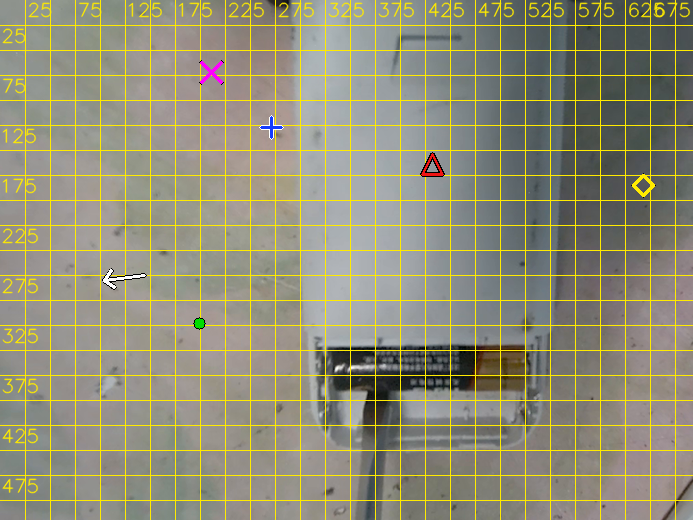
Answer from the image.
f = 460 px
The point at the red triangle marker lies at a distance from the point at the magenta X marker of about 0.05 m.
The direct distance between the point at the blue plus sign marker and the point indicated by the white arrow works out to 0.05 m.
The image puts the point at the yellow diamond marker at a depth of 0.11 m.
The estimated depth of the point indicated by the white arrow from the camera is 0.11 m.
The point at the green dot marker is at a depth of 0.11 m.
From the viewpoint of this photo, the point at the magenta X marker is 0.10 m away.
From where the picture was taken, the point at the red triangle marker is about 0.09 m away.
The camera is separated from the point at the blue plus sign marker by 0.11 m.
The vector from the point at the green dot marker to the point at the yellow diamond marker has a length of 0.12 m.
